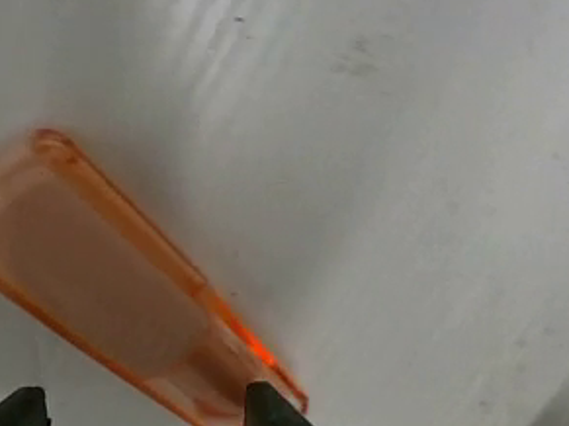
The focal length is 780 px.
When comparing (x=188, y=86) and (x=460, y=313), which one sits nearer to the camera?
(x=188, y=86)

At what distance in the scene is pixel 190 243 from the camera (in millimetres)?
145

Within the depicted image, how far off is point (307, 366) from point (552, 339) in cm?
5.9

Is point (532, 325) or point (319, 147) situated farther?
point (532, 325)

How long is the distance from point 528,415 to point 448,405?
2.4 cm

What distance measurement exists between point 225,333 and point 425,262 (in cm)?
4.5

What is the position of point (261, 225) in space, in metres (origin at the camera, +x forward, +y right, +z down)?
(0.149, -0.005, 0.003)

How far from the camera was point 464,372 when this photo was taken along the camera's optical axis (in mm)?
182

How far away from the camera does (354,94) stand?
0.143 metres

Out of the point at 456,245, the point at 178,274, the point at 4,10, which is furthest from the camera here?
the point at 456,245

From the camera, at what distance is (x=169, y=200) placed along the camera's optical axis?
0.140 m

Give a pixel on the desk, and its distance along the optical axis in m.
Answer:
(423, 24), 0.142 m

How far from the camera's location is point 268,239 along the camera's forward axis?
150 millimetres

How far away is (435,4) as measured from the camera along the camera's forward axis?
0.463 ft

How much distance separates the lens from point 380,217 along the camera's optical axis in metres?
0.156

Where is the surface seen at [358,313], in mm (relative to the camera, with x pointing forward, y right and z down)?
(165, 15, 21)

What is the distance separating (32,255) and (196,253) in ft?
0.111

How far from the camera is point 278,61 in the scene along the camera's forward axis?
0.136 m

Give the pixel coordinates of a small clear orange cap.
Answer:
[110, 298]
